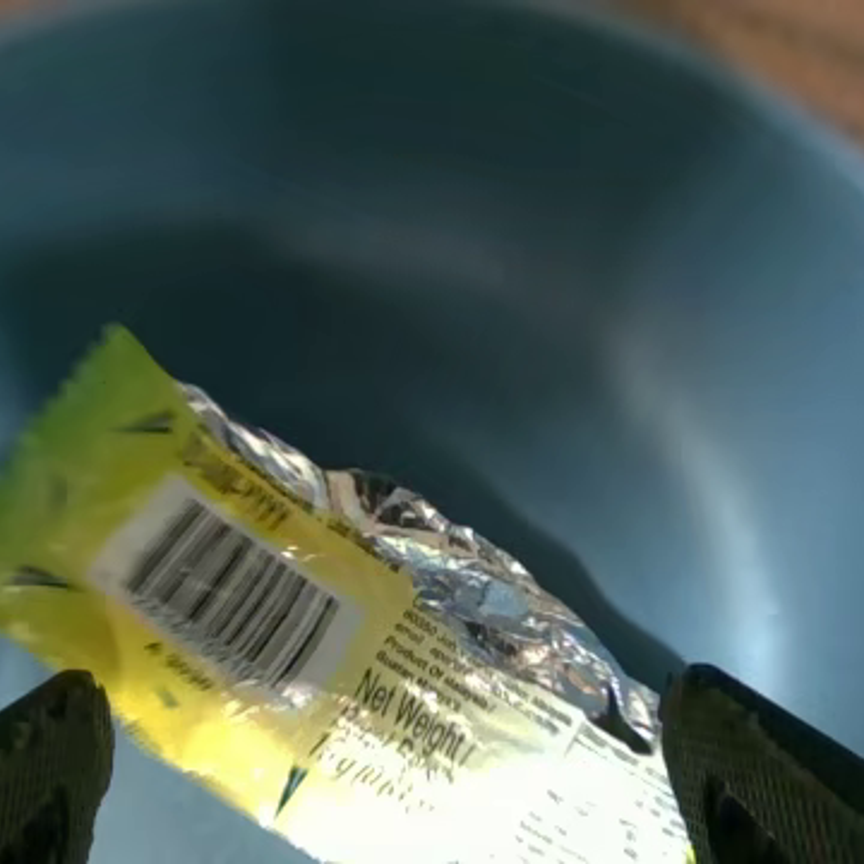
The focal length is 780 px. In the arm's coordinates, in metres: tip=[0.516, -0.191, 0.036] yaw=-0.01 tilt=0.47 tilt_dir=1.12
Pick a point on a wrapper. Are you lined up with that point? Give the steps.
Wrapper: pixel (330, 649)
Spot straight below the gripper: (362, 690)
Offset right in the image ~ -0.005 m
Offset up in the image ~ 0.005 m
Image right, in the arm's axes = (cos(yaw), sin(yaw)) = (cos(-0.01), sin(-0.01)) = (1.000, -0.010)
Image up, in the arm's axes = (-sin(yaw), cos(yaw)) = (0.010, 1.000)
Move = offset right * image right + offset up * image up = -0.005 * (1.000, -0.010) + 0.005 * (0.010, 1.000) = (-0.005, 0.005) m
Target = tip + move = (0.516, -0.191) + (-0.005, 0.005) = (0.511, -0.186) m
Length of the move = sqrt((-0.005)**2 + 0.005**2) = 0.007 m
Lined up (within 0.02 m)? 0.007 < 0.02, so yes
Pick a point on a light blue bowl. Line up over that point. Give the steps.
Light blue bowl: pixel (452, 224)
Spot straight below the gripper: (362, 690)
Offset right in the image ~ 0.019 m
Offset up in the image ~ 0.067 m
Image right, in the arm's axes = (cos(yaw), sin(yaw)) = (cos(-0.01), sin(-0.01)) = (1.000, -0.010)
Image up, in the arm's axes = (-sin(yaw), cos(yaw)) = (0.010, 1.000)
Move = offset right * image right + offset up * image up = 0.019 * (1.000, -0.010) + 0.067 * (0.010, 1.000) = (0.020, 0.067) m
Target = tip + move = (0.516, -0.191) + (0.020, 0.067) = (0.536, -0.124) m
Length of the move = sqrt(0.020**2 + 0.067**2) = 0.070 m
Already lined up (within 0.02 m)? 0.070 >= 0.02, so no
